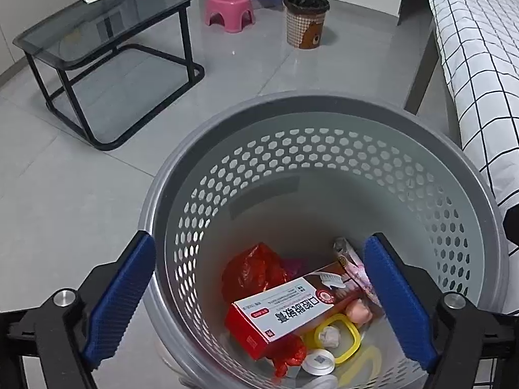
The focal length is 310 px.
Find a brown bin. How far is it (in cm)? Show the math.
Pixel: (307, 20)
Edge pixels: (285, 18), (324, 24)
Size in pixels = sqrt((324 - 285)**2 + (24 - 18)**2) = 39 px
Real size ~ 21.6 cm
Depth = focal length * real size / size in pixels = 310 * 21.6 / 39 = 171.7 cm
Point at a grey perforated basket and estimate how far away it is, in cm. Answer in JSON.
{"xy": [312, 138], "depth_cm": 30.6}
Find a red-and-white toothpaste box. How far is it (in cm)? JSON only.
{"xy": [286, 309], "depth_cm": 27.5}
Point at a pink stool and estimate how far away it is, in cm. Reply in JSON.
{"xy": [230, 7], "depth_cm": 175.7}
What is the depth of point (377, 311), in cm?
35.0
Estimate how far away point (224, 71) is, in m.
1.563
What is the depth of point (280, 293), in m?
0.294
